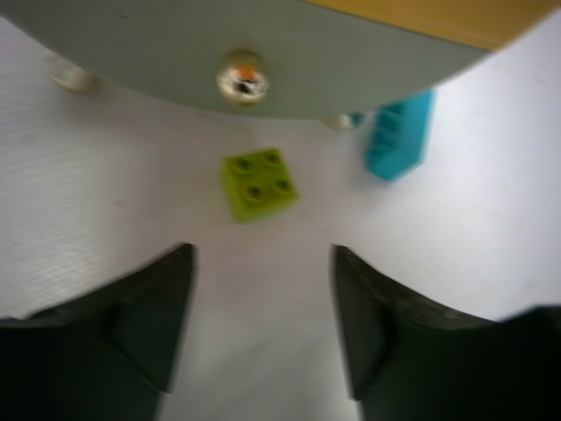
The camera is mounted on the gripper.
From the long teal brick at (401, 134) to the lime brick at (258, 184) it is 96 millimeters.
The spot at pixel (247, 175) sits 179 millimeters from the camera.
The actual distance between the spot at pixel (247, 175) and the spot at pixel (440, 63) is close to 104 millimeters.
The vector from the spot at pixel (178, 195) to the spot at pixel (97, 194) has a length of 39 millimeters.
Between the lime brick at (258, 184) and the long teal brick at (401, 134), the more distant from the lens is the long teal brick.
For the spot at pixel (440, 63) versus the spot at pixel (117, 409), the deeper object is the spot at pixel (440, 63).
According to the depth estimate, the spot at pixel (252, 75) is 144 millimeters from the camera.
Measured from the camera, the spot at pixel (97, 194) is 172 millimeters away.
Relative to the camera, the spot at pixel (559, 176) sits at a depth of 290 millimeters.
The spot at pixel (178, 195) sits 185 millimeters from the camera.
